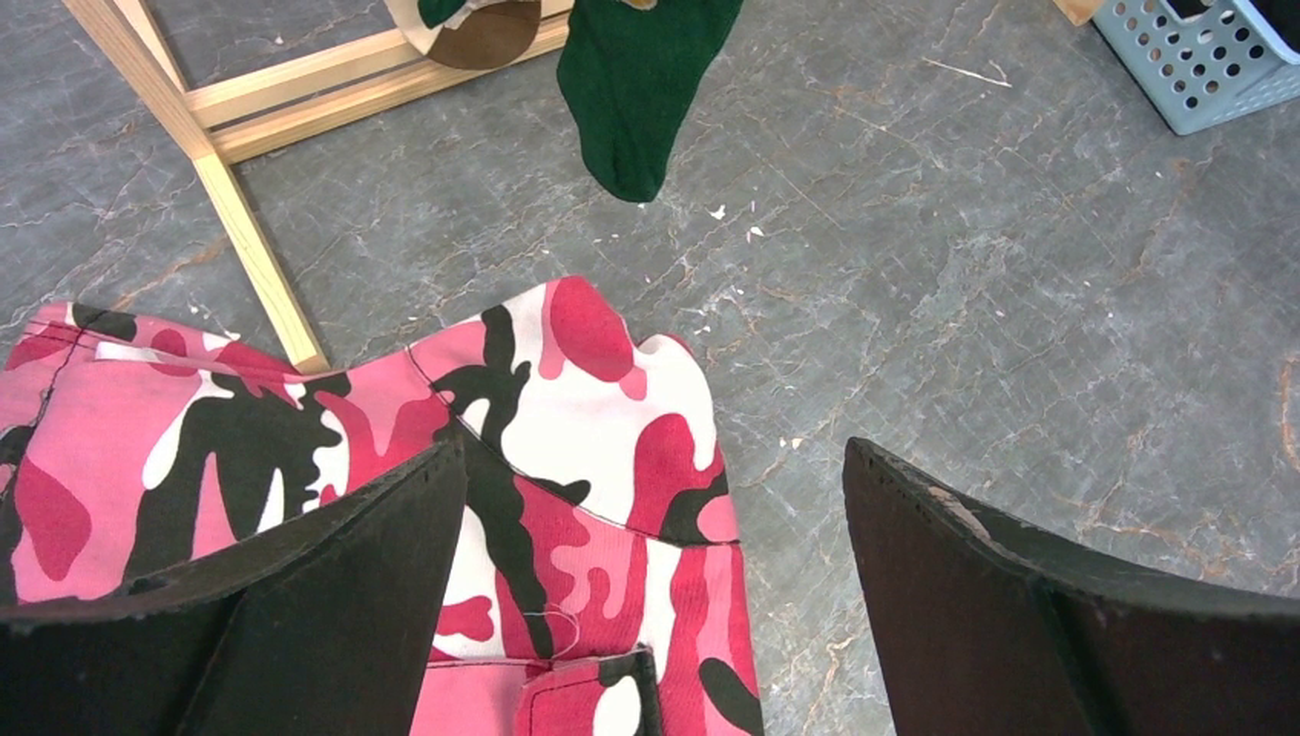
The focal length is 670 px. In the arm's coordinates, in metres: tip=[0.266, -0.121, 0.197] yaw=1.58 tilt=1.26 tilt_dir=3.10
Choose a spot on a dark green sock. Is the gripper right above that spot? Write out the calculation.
Dark green sock: pixel (638, 54)
Where the gripper would land: (606, 536)
Offset right in the image ≈ -0.003 m
Offset up in the image ≈ 0.127 m
Image right, in the arm's axes = (cos(yaw), sin(yaw)) = (cos(1.58), sin(1.58)) = (-0.009, 1.000)
Image up, in the arm's axes = (-sin(yaw), cos(yaw)) = (-1.000, -0.009)
Move = offset right · image right + offset up · image up = -0.003 · (-0.009, 1.000) + 0.127 · (-1.000, -0.009) = (-0.127, -0.004) m
Target = tip + move = (0.266, -0.121) + (-0.127, -0.004) = (0.139, -0.125) m
Distance to move = √((-0.127)² + (-0.004)²) = 0.127 m
Lined up (within 0.02 m)? 0.127 ≥ 0.02, so no
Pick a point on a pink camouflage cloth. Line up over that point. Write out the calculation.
Pink camouflage cloth: pixel (173, 443)
Where the gripper would land: (606, 536)
Offset right in the image ≈ -0.174 m
Offset up in the image ≈ 0.032 m
Image right, in the arm's axes = (cos(yaw), sin(yaw)) = (cos(1.58), sin(1.58)) = (-0.009, 1.000)
Image up, in the arm's axes = (-sin(yaw), cos(yaw)) = (-1.000, -0.009)
Move = offset right · image right + offset up · image up = -0.174 · (-0.009, 1.000) + 0.032 · (-1.000, -0.009) = (-0.030, -0.174) m
Target = tip + move = (0.266, -0.121) + (-0.030, -0.174) = (0.236, -0.295) m
Distance to move = √((-0.030)² + (-0.174)²) = 0.177 m
Lined up before moving (within 0.02 m)? 0.177 ≥ 0.02, so no
